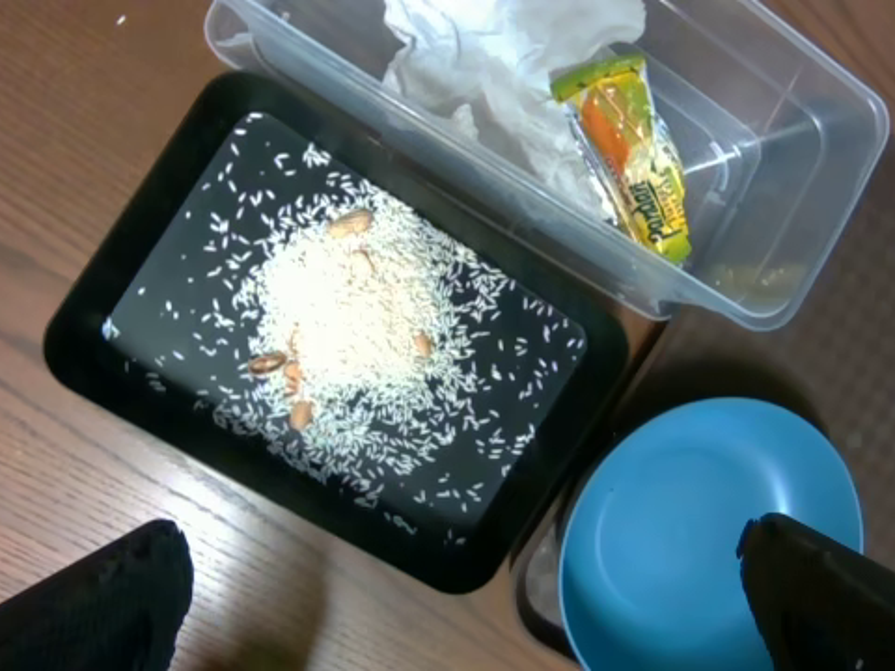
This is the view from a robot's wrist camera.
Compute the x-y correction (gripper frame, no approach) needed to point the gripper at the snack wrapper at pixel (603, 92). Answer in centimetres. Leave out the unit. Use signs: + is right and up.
[7.7, 4.7]
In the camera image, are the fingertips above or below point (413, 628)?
above
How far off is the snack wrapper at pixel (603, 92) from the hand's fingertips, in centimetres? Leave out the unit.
29.7
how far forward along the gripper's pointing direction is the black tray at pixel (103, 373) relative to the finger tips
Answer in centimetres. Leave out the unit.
21.8
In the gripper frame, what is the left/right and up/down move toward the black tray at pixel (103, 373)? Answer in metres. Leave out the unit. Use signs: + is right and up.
[-0.197, -0.092]
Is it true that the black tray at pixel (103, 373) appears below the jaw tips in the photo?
no
